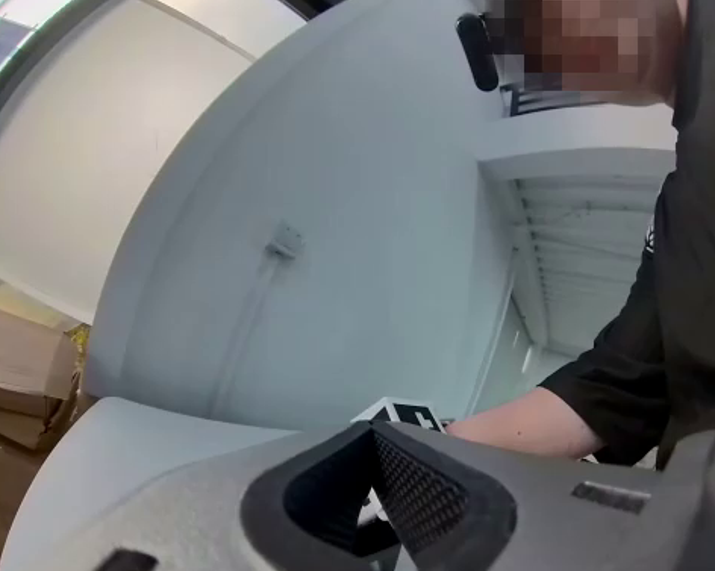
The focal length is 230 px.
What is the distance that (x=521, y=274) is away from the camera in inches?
93.27

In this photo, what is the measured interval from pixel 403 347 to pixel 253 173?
35.91 inches

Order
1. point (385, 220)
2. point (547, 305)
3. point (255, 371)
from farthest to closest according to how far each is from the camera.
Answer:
point (547, 305) > point (385, 220) > point (255, 371)

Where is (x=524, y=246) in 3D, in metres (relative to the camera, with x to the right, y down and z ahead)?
(1.696, -0.440, 2.010)

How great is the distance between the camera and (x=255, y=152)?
1.948 feet

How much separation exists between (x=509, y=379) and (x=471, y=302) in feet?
9.13

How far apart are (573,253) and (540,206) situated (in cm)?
73.6

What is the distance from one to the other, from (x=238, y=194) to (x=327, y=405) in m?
0.77

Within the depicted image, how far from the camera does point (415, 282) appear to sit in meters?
1.06

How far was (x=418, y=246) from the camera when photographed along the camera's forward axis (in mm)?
1053

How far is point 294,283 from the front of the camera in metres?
0.70

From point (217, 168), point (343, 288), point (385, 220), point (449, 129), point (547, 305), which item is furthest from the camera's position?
point (547, 305)

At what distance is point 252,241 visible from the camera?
2.006ft

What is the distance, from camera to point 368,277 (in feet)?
2.88

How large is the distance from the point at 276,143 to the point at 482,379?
2.09 m

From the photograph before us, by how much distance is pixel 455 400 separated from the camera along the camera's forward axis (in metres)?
1.47

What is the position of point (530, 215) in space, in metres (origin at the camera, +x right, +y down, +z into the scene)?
(1.604, -0.692, 1.797)

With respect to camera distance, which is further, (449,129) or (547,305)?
(547,305)

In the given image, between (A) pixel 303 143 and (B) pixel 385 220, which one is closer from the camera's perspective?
(A) pixel 303 143

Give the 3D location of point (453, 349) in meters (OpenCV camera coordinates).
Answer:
(0.621, 0.405, 1.361)

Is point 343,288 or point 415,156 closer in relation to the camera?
point 343,288

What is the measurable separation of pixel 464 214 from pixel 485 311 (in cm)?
80.7

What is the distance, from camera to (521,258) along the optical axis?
2.16 metres
